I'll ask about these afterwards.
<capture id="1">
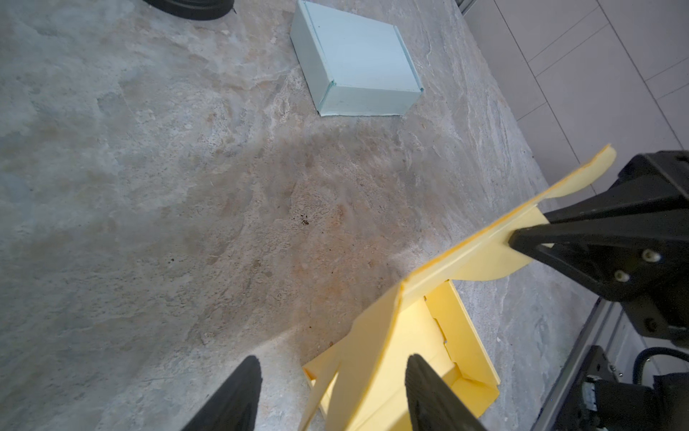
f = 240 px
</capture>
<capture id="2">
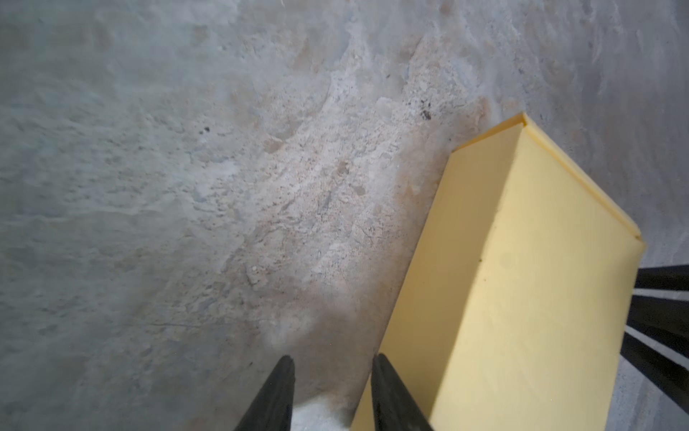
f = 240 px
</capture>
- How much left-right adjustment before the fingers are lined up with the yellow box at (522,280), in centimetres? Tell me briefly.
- For the yellow box at (522,280): 8.2 centimetres to the right.
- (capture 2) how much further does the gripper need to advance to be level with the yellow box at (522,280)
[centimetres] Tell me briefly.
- Around 2.0 centimetres forward.
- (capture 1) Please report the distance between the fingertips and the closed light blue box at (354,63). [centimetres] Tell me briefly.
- 29.8 centimetres from the fingertips.
